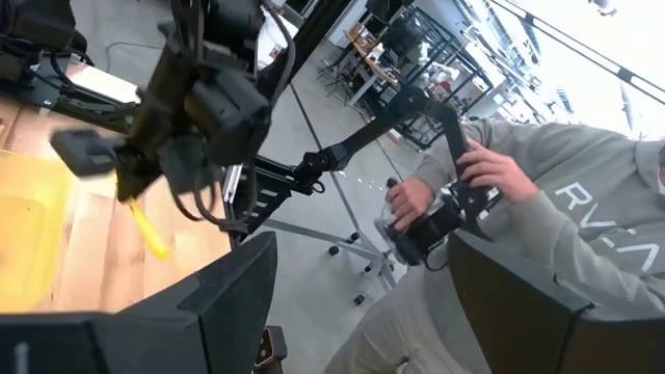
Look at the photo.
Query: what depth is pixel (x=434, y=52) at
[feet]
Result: approx. 15.7 feet
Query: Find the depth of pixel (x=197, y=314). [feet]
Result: approx. 0.2 feet
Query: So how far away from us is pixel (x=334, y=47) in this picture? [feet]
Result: approx. 17.5 feet
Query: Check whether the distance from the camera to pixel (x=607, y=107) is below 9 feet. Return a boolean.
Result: false
